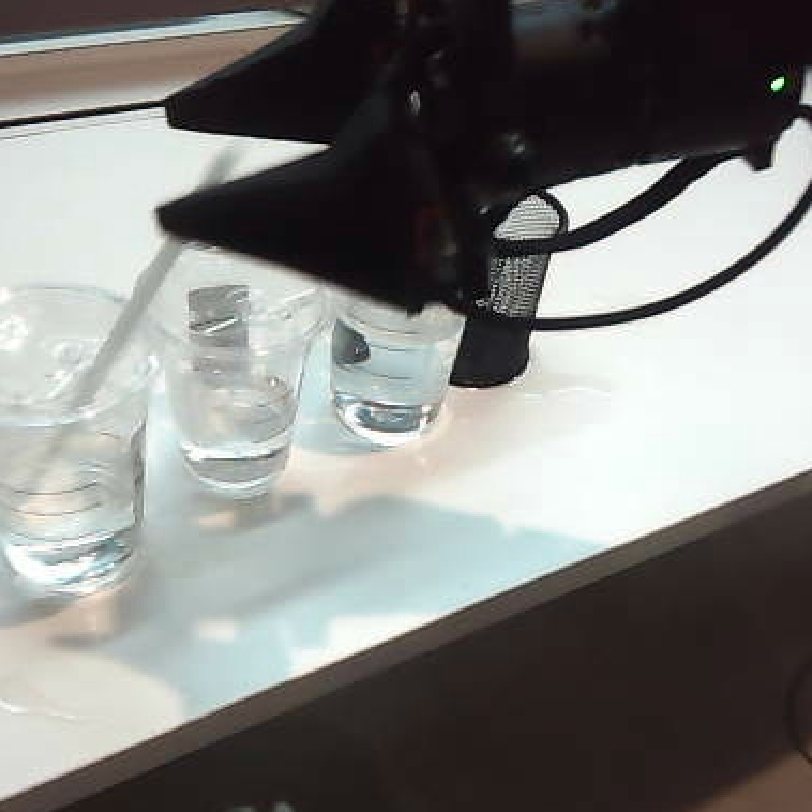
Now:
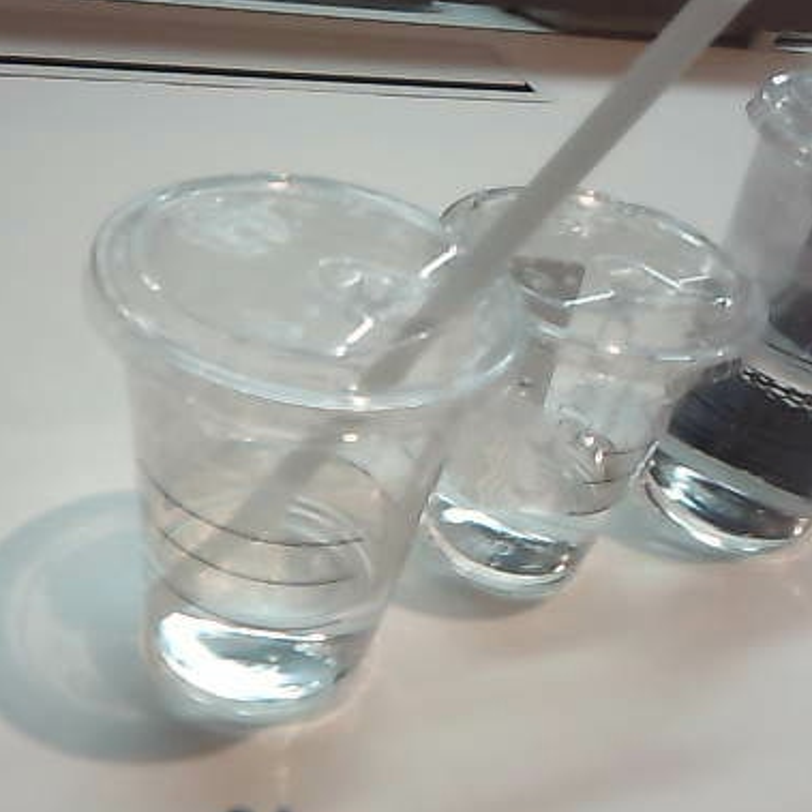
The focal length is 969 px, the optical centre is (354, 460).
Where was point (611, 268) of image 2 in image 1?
[242, 297]
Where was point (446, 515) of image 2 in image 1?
[189, 456]
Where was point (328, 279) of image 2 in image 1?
[49, 352]
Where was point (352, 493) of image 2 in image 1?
[83, 461]
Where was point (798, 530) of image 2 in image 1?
[422, 424]
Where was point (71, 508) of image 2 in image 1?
out of view
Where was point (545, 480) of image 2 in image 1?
[230, 426]
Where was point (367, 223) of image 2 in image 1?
[72, 310]
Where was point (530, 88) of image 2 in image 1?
hidden
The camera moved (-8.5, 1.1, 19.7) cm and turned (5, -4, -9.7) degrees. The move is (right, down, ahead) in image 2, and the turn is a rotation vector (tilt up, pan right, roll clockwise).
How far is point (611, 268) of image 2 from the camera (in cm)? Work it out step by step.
In image 1: (242, 297)
Lens distortion: small
With the camera's turn undone = (242, 297) rotated by (-5, 4, 9.7) degrees = (332, 373)
Parallax in x = 332 − 611 = -279 px
Pixels from centre = 332 − 354 = -22 px
Depth = (focal length × move right − pixels from centre × move ahead) ÷ parallax = (969 × (-8.5) − (-22) × 19.7) ÷ (-279) = (-8236.5 − (-433.4)) ÷ (-279) = -7803.1 ÷ (-279) = 28.0 cm
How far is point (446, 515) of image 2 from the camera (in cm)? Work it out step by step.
In image 1: (189, 456)
Lens distortion: small
With the camera's turn undone = (189, 456) rotated by (-5, 4, 9.7) degrees = (253, 518)
Parallax in x = 253 − 446 = -193 px
Pixels from centre = 253 − 354 = -101 px
Depth = (focal length × move right − pixels from centre × move ahead) ÷ parallax = (969 × (-8.5) − (-101) × 19.7) ÷ (-193) = (-8236.5 − (-1989.7)) ÷ (-193) = -6246.8 ÷ (-193) = 32.4 cm
